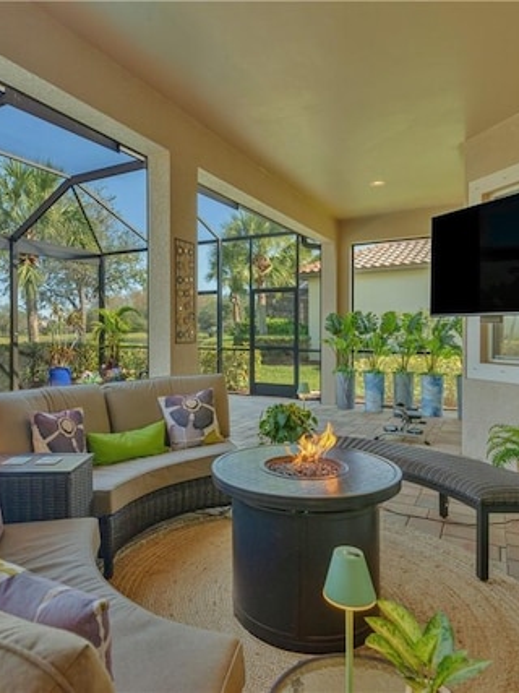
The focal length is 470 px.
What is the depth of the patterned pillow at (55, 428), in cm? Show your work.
Opposite edges: (31, 430), (85, 430)
True size ≈ 34.5 cm
Apparent size = 85 - 31 = 54 px
Distance = focal length · true size / apparent size = 470 · 34.5 / 54 = 300.3 cm
